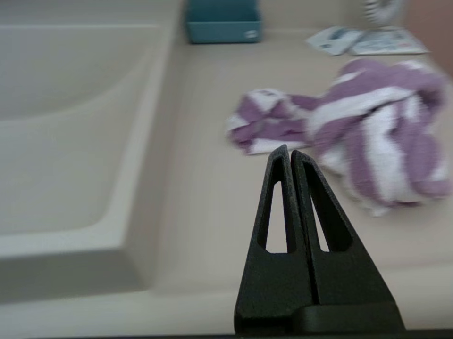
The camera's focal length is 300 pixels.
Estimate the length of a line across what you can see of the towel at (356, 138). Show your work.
Physical size: about 18.2 cm
Edge pixels: (238, 148), (432, 132)
Apparent size = sqrt((432 - 238)^2 + (148 - 132)^2) = 195 px
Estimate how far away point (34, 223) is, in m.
0.28
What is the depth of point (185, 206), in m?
0.27
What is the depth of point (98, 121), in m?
0.39
